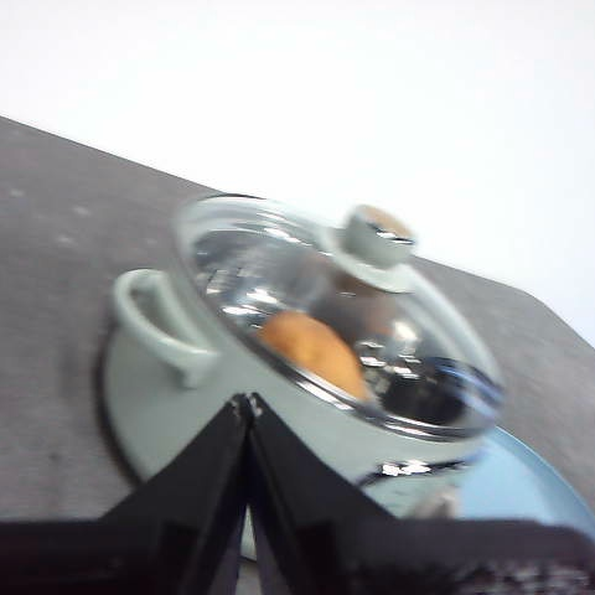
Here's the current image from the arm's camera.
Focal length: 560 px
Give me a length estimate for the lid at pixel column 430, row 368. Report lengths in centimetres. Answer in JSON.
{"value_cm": 23.6}
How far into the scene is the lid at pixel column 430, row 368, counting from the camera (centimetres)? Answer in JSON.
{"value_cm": 42.4}
